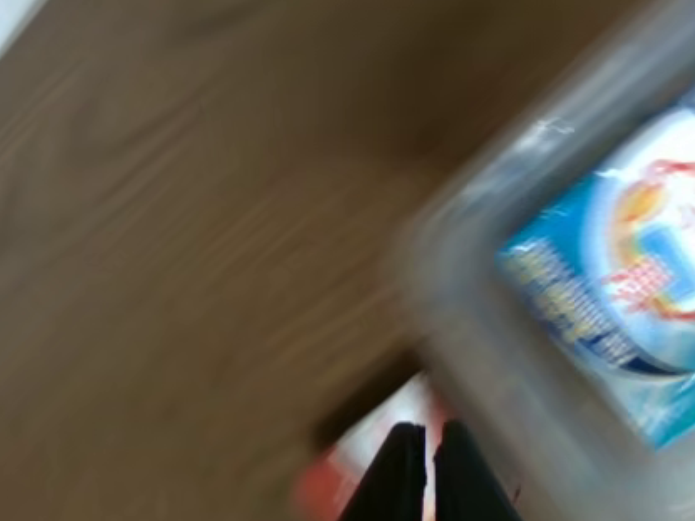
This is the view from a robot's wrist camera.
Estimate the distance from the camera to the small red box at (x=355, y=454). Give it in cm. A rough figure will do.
approximately 26 cm
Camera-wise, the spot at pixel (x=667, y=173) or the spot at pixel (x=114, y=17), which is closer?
the spot at pixel (x=667, y=173)
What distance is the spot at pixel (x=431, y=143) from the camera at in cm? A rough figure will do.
approximately 28 cm
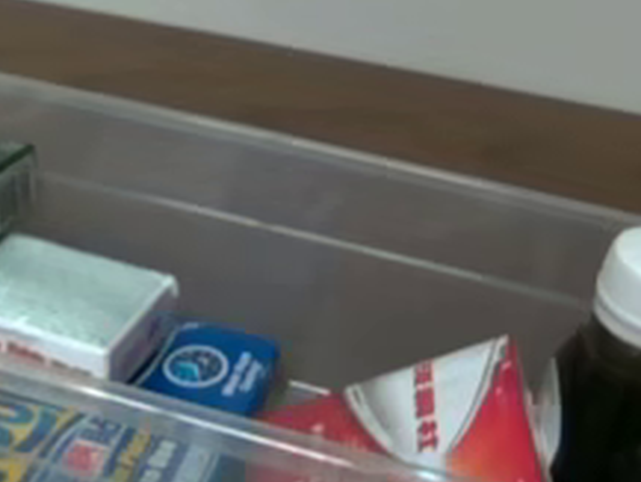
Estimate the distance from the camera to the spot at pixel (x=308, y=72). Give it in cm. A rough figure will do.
approximately 59 cm
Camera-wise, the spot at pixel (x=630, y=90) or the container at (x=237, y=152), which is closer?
the container at (x=237, y=152)
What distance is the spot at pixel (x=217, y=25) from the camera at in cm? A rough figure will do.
approximately 62 cm
